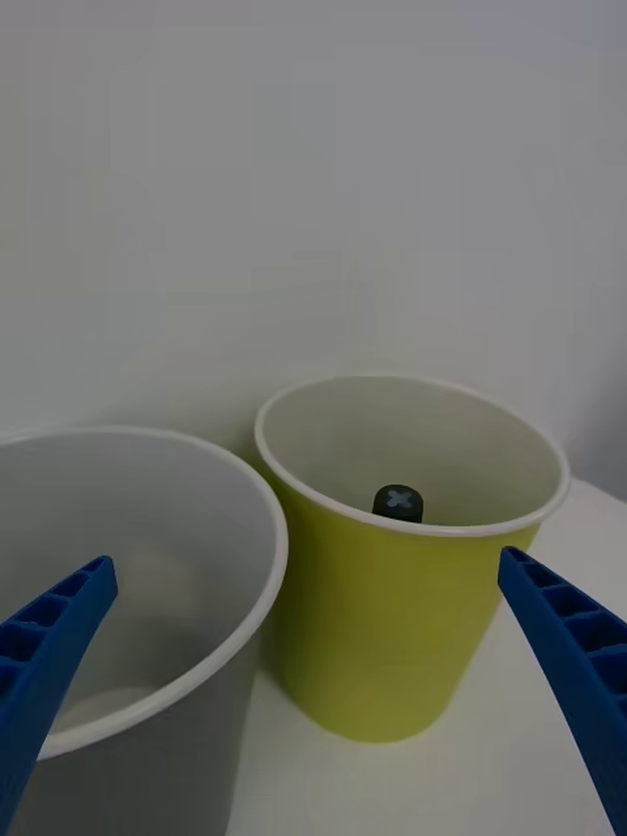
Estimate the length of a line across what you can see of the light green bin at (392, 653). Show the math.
Actual size ≈ 28.7 cm
Edges: (282, 686), (449, 385)
Size in the image = sqrt((449 - 282)^2 + (686 - 385)^2) = 344 px
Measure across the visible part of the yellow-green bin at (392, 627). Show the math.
Actual size ≈ 28.6 cm
Edges: (282, 686), (449, 386)
Size in the image = sqrt((449 - 282)^2 + (686 - 386)^2) = 343 px
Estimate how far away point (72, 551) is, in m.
0.33
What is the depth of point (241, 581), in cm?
29.0
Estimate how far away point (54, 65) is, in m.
0.25
